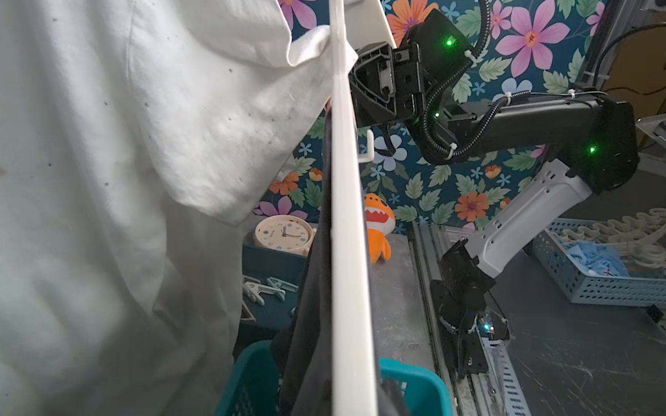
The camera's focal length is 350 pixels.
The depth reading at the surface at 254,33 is 0.252 m.
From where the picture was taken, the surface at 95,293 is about 0.334 m away.
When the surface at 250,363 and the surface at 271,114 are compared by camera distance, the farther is the surface at 250,363.
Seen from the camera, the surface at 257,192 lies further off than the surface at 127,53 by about 0.057 m.
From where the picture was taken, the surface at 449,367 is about 0.570 m away.
